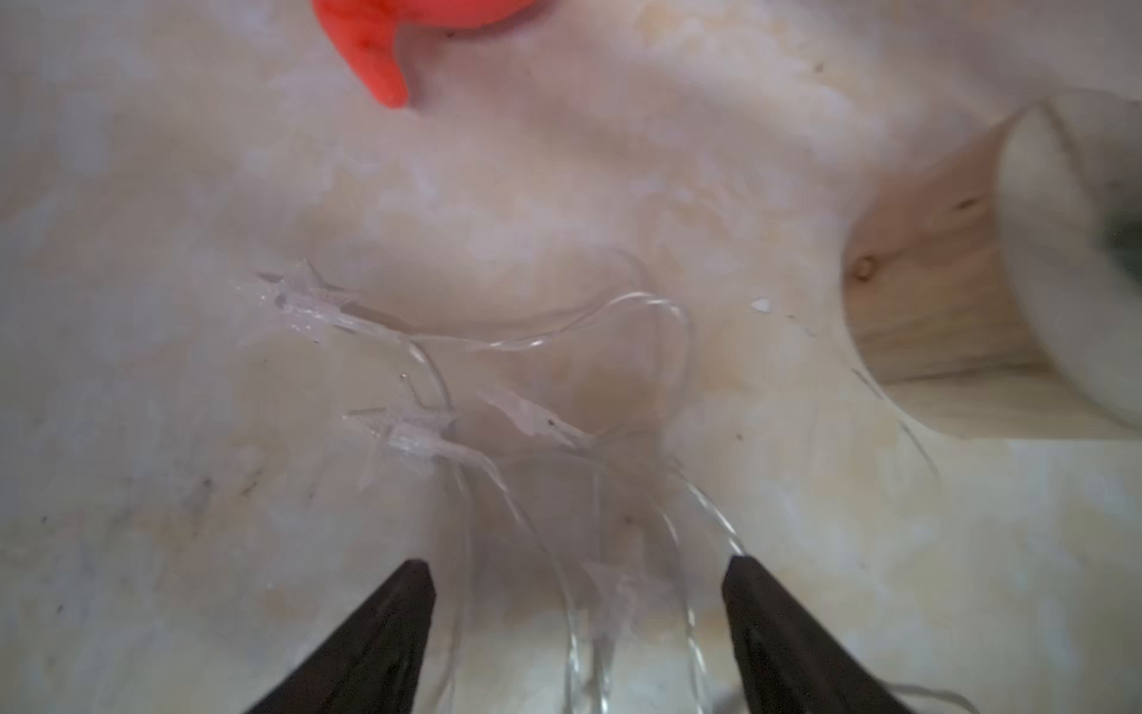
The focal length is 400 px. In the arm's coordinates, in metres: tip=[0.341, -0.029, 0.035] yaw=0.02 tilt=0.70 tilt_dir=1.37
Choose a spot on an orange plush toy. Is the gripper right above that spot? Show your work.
Orange plush toy: pixel (358, 23)
Where the gripper would land: (561, 552)
Gap right in the image: about -0.061 m
Gap up in the image: about 0.133 m
Image right, in the arm's axes = (cos(yaw), sin(yaw)) = (cos(0.02), sin(0.02)) = (1.000, 0.020)
Image up, in the arm's axes = (-sin(yaw), cos(yaw)) = (-0.020, 1.000)
Move = gap right * image right + gap up * image up = -0.061 * (1.000, 0.020) + 0.133 * (-0.020, 1.000) = (-0.064, 0.132) m
Target = tip + move = (0.341, -0.029) + (-0.064, 0.132) = (0.277, 0.103) m
Length of the move = sqrt((-0.064)^2 + 0.132^2) = 0.147 m
Lined up (within 0.02 m)? 0.147 >= 0.02, so no
